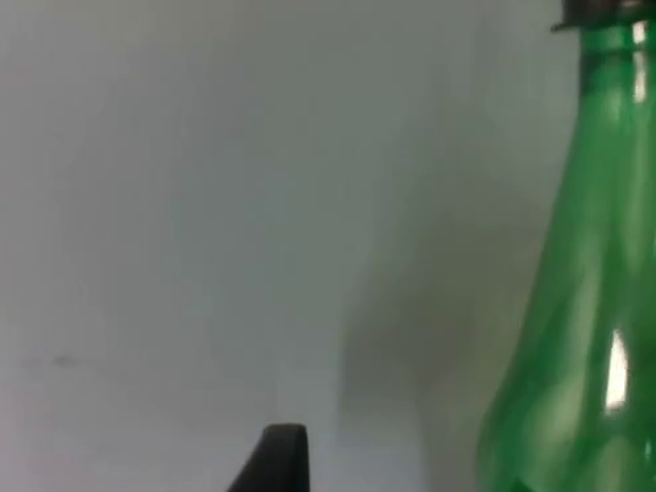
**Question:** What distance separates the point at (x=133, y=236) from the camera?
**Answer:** 13.5 cm.

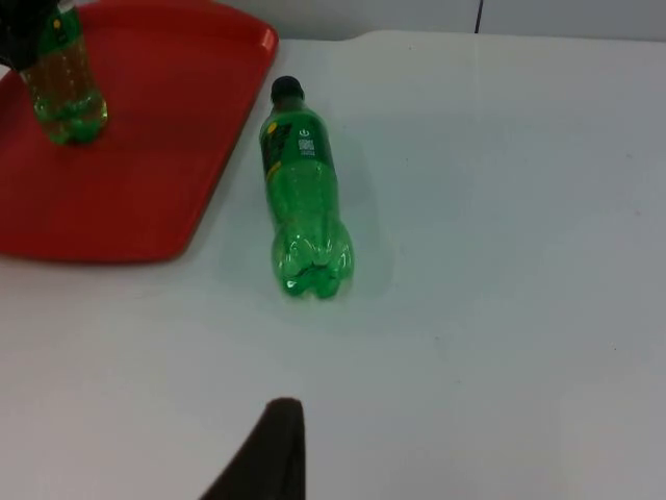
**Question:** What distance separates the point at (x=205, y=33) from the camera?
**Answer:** 71.8 cm.

